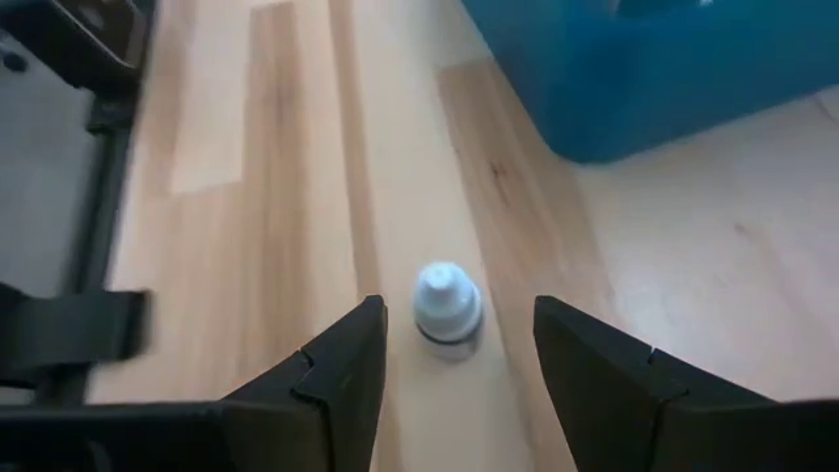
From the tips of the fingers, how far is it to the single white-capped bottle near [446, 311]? 1.1 cm
